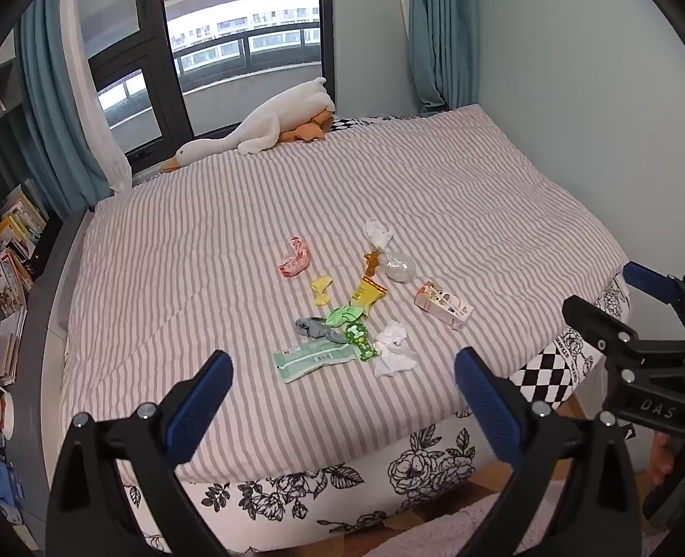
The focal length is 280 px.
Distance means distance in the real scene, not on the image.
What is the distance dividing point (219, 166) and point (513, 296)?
1.03m

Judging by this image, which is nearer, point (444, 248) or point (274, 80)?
point (444, 248)

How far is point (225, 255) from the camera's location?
68.7 cm

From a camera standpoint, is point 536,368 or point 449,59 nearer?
point 536,368

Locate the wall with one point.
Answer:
(588, 97)

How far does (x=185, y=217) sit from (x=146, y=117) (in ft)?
2.41

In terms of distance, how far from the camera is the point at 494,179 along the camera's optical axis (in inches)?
33.97

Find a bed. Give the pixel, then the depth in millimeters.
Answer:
[431,200], 802 millimeters

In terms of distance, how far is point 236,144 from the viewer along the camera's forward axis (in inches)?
38.26

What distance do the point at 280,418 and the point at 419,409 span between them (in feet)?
0.81

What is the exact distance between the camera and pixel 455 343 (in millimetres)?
510

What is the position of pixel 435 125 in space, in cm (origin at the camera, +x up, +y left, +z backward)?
(67.1, -40.6, -102.2)

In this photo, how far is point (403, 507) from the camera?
373 millimetres

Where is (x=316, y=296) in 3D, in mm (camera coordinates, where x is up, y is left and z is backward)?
(-40, 57, -611)

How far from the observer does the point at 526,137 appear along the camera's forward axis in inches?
34.45

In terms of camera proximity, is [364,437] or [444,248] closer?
[364,437]

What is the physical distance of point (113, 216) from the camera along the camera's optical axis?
2.415 feet

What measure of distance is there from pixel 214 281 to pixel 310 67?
1160 mm

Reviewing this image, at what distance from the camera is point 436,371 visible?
0.48m
